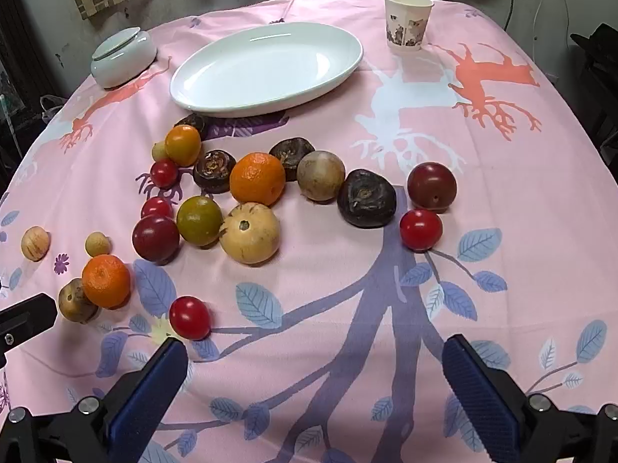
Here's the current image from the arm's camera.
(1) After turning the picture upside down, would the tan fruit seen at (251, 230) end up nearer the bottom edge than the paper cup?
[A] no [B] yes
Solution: [A]
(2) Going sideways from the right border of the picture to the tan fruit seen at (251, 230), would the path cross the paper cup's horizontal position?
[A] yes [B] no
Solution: [A]
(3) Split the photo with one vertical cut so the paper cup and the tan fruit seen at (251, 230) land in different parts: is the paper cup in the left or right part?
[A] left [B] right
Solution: [B]
